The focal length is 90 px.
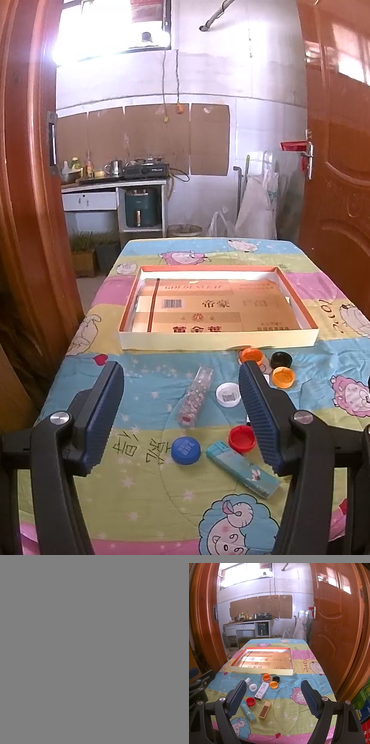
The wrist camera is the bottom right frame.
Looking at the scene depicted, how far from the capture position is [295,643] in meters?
0.727

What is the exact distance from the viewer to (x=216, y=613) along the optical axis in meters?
0.325

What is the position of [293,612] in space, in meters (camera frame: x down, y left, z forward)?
(-1.076, -0.381, 2.068)

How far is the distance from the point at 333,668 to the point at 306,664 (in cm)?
40.6

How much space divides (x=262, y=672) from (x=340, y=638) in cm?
62.1

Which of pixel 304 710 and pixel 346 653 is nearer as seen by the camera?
pixel 304 710

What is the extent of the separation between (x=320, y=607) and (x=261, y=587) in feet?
5.983

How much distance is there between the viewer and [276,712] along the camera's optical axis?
0.213 metres

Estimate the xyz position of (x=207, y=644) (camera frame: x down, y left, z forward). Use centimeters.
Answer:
(-4.9, 34.1, 30.1)

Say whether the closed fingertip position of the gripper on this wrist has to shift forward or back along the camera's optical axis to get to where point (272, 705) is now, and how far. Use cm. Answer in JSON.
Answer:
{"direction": "forward", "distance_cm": 10.7}

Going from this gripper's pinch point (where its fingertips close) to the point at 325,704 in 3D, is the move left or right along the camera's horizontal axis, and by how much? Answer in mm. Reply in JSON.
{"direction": "right", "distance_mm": 50}

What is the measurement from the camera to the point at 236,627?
1779 mm

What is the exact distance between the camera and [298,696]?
26.7 centimetres

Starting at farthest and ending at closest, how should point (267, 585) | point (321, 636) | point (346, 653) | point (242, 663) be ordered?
1. point (267, 585)
2. point (321, 636)
3. point (346, 653)
4. point (242, 663)

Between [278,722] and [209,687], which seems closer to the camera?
[278,722]

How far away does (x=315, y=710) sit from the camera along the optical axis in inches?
2.52

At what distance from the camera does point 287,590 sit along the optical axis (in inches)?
70.87

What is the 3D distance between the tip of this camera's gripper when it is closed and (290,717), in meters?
0.161

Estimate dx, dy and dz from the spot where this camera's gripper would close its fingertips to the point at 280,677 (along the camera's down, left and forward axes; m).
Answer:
(0.058, -0.011, 0.227)

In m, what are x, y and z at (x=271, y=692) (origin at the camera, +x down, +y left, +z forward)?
(0.139, 0.026, 0.284)

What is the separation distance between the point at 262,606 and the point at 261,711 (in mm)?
2347

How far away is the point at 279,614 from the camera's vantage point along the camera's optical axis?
2.103m

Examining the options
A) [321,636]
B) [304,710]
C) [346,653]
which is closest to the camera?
[304,710]

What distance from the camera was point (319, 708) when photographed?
61 mm

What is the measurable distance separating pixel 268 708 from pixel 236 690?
0.176 metres

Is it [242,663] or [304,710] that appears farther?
[242,663]

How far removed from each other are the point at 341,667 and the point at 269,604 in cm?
215.1
